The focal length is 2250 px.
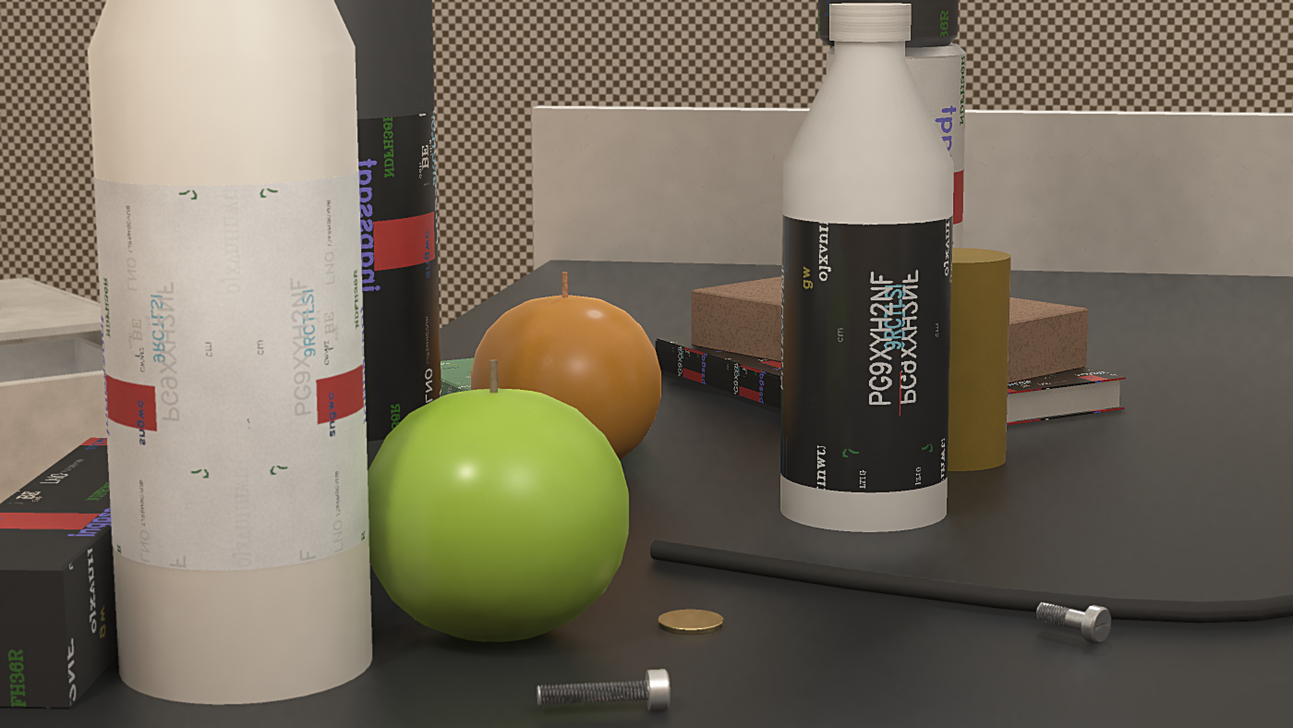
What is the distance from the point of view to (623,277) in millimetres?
1453

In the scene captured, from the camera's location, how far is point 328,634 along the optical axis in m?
0.658

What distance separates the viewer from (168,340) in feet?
2.066

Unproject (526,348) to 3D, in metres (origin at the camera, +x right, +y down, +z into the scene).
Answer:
(-0.047, -0.006, 0.891)

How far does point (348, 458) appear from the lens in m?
0.658

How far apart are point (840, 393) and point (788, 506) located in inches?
2.12

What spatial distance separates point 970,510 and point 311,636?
1.002 feet

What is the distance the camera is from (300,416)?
2.101 ft

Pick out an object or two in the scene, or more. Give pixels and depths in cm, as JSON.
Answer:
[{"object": "bolt", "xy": [1079, 620], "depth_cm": 70.1}]

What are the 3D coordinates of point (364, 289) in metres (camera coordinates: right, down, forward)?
(-0.100, -0.026, 0.793)

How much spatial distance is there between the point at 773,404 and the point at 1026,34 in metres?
2.188

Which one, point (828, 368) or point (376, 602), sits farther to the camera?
point (828, 368)

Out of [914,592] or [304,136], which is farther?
[914,592]

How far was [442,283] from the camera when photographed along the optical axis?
3.353 metres

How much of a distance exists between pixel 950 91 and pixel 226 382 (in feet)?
1.668

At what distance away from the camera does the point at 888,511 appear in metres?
0.831

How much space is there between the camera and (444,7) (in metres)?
3.275
